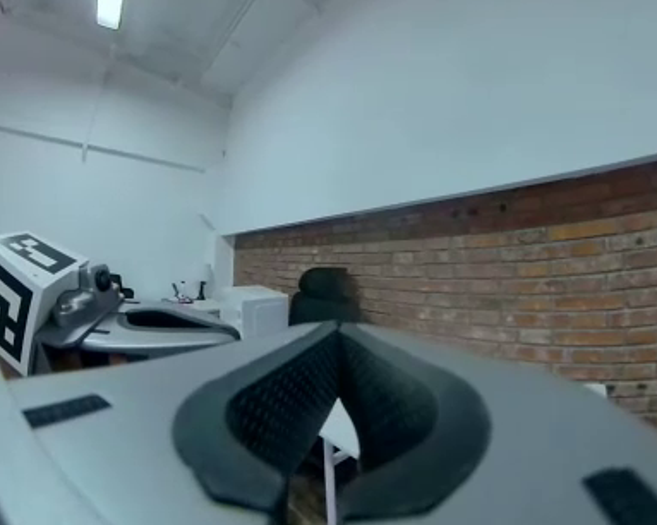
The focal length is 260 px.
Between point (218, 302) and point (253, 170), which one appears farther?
point (218, 302)

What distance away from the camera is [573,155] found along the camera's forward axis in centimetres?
50.8

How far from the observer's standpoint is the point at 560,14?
40.3 cm

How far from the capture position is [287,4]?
1.35 m

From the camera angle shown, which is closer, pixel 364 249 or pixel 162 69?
pixel 364 249

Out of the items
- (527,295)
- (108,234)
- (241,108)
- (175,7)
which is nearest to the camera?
(527,295)

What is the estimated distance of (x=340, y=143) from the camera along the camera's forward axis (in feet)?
4.03

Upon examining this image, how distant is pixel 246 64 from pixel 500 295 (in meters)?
2.82

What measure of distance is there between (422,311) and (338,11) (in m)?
1.89

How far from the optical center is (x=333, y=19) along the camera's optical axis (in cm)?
124.0

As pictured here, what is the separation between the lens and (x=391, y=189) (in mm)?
1011

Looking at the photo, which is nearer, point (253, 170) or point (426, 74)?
point (426, 74)

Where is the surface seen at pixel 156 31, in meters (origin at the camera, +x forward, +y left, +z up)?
(1.520, 1.639, 1.971)

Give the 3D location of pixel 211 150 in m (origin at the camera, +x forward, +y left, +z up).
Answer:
(2.565, 1.322, 1.194)

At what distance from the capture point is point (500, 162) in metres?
0.68

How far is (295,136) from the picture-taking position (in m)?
1.54

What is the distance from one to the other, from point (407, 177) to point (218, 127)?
2.58 metres

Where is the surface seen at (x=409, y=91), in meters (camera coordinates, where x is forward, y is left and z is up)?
(0.897, -0.340, 0.708)

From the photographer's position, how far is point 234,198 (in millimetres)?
2313

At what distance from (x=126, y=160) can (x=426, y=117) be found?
2.64 metres

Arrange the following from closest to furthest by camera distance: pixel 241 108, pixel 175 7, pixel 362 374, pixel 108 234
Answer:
pixel 362 374, pixel 175 7, pixel 108 234, pixel 241 108

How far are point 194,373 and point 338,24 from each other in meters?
1.89

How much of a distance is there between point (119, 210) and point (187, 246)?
0.75 metres
